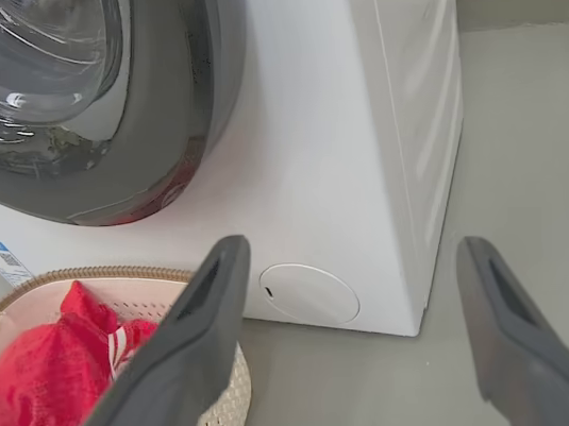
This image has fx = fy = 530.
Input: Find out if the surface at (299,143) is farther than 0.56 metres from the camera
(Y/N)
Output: N.
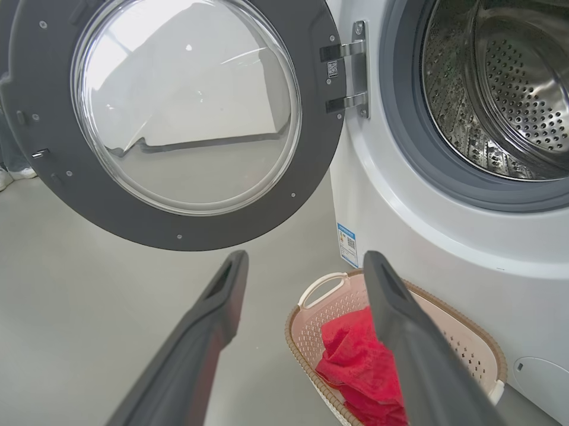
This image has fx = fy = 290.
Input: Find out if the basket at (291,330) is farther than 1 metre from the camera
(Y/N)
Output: N.
